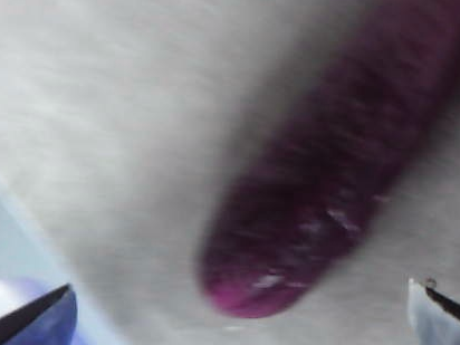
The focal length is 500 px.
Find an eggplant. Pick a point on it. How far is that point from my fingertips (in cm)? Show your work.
Where the fingertips would meet: pixel (248, 297), depth: about 13.4 cm
Eggplant: pixel (298, 210), depth: about 14.7 cm
Forward = object depth - fingertip depth = 14.7 - 13.4 = 1.3 cm
Right of the fingertips: about 1.5 cm
Down from the fingertips: about -2.3 cm
Straight-line distance = sqrt(forward^2 + right^2 + down^2) = sqrt(1.3^2 + 1.5^2 + (-2.3)^2) = 3.0 cm
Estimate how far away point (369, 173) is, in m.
0.146
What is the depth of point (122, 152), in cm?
21.2
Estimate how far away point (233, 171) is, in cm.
19.2
